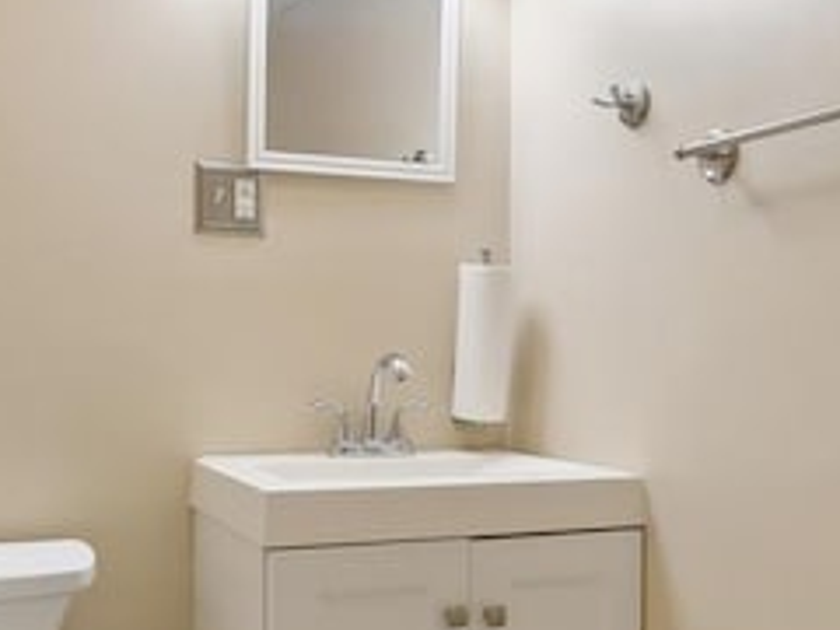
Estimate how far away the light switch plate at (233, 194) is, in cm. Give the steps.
Edge pixels: (228, 163), (228, 234)
True size ≈ 12.9 cm
Size in pixels = 234 - 163 = 71 px
Focal length ≈ 990 px
Depth = focal length · true size / size in pixels = 990 · 12.9 / 71 = 179.9 cm
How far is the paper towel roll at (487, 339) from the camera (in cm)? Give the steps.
Edge pixels: (485, 252), (476, 426)
True size ≈ 32.9 cm
Size in pixels = √((485 - 476)² + (426 - 252)²) = 174 px
Depth = focal length · true size / size in pixels = 990 · 32.9 / 174 = 187.2 cm
